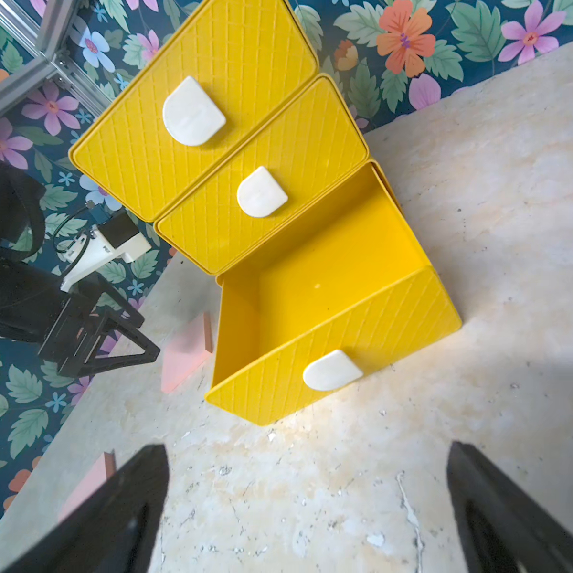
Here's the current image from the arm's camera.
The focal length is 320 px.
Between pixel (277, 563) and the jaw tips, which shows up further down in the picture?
Pixel (277, 563) is further down in the picture.
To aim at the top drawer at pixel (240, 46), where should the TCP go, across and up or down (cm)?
Slide 4.1 cm left and 12.2 cm up.
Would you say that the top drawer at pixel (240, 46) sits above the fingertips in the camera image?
Yes.
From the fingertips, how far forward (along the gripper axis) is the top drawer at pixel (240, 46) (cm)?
Approximately 19.1 cm.
